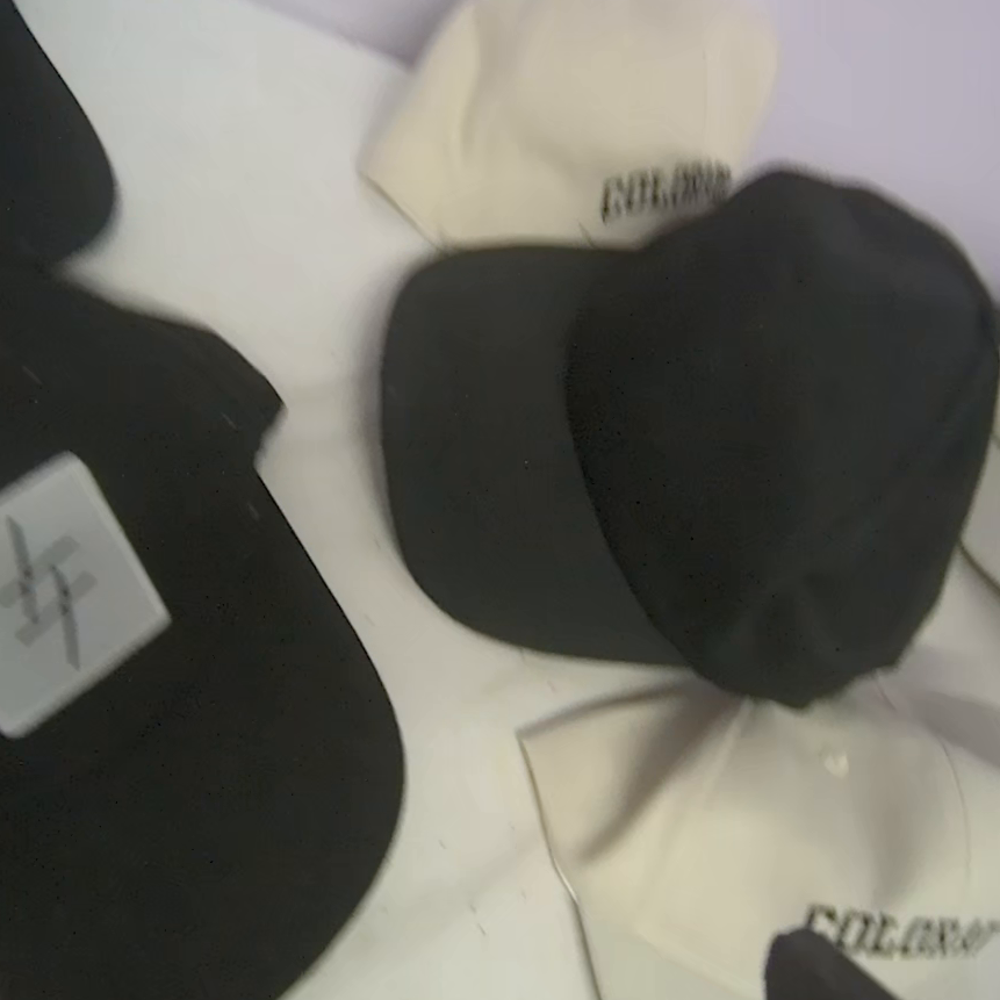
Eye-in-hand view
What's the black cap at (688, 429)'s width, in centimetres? about 20.8 cm
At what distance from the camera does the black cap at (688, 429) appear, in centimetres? about 27.3 cm
